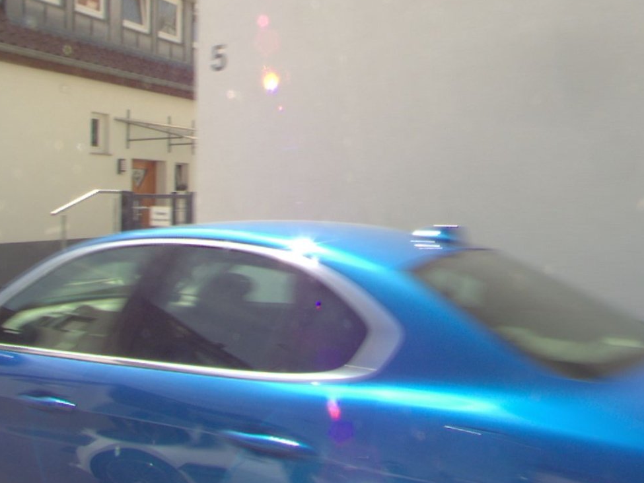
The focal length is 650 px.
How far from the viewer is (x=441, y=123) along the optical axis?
5.31 meters

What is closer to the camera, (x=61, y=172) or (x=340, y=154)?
(x=340, y=154)

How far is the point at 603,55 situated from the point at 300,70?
2543mm

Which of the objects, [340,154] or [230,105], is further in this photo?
[230,105]

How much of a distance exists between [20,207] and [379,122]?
714 cm

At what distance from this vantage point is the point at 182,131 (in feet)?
44.5

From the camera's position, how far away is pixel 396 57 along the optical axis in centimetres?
548

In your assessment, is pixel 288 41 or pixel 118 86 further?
pixel 118 86

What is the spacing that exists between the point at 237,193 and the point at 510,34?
287 centimetres

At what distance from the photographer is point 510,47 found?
5.02 metres

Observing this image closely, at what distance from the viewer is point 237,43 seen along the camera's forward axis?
626 centimetres

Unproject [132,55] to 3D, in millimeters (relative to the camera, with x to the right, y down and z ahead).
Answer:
(-3719, -3498, 12378)

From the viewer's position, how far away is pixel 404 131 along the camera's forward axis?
547 cm

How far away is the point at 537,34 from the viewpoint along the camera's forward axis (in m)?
4.93

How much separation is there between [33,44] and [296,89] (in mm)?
6220

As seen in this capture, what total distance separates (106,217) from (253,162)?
6529mm

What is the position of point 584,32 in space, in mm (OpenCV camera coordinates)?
(1921, -1478, 4755)

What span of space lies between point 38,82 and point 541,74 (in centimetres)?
849

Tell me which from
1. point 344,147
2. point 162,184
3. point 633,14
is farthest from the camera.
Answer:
point 162,184

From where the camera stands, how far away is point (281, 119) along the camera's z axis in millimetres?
6065

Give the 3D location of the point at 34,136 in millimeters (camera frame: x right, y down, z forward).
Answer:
(-4735, -1660, 10386)

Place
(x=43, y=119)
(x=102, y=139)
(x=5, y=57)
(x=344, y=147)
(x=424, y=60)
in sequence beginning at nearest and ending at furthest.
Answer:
1. (x=424, y=60)
2. (x=344, y=147)
3. (x=5, y=57)
4. (x=43, y=119)
5. (x=102, y=139)

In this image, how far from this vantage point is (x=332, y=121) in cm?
579
